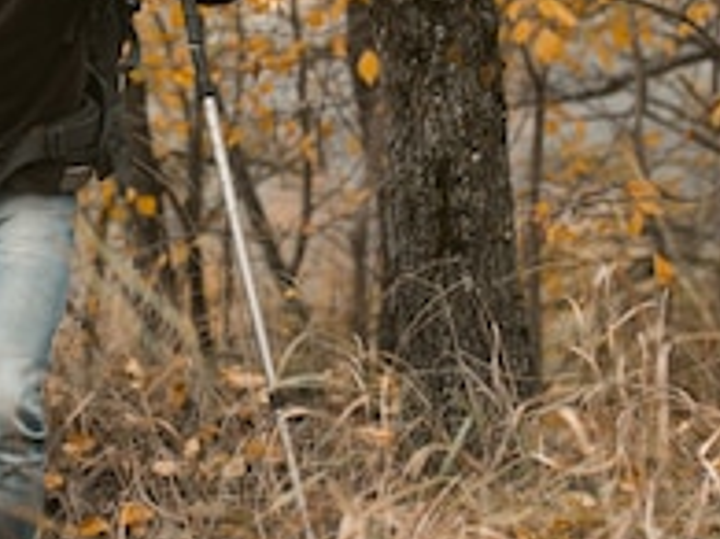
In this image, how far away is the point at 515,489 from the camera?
3.62 metres

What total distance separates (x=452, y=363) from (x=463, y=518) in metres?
0.99

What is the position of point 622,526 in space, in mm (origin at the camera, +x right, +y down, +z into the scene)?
(412, 407, 2982)

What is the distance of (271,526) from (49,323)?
61 centimetres

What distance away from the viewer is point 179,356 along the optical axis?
533cm

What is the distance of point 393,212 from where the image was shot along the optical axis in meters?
4.32

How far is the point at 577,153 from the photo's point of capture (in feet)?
40.4

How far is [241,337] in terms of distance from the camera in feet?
20.9

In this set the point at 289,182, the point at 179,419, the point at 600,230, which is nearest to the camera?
the point at 179,419

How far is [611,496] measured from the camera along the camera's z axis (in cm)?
329

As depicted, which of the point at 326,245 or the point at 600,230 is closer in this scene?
the point at 600,230

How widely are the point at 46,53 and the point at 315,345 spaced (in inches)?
71.3

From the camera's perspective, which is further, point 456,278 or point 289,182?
point 289,182

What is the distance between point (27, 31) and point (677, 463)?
60.1 inches

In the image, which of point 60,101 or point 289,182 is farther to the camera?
point 289,182

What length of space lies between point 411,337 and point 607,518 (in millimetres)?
1189

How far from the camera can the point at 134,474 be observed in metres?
4.62

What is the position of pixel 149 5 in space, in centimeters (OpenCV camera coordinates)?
(-99, -124, 835)

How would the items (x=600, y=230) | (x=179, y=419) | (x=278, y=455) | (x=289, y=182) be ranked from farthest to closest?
(x=289, y=182) > (x=600, y=230) > (x=179, y=419) > (x=278, y=455)

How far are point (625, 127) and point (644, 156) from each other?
85 centimetres

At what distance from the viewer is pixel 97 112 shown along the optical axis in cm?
371

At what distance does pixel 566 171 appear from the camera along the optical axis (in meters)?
12.2

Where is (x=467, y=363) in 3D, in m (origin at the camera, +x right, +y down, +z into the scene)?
(0.24, 0.21, 4.21)
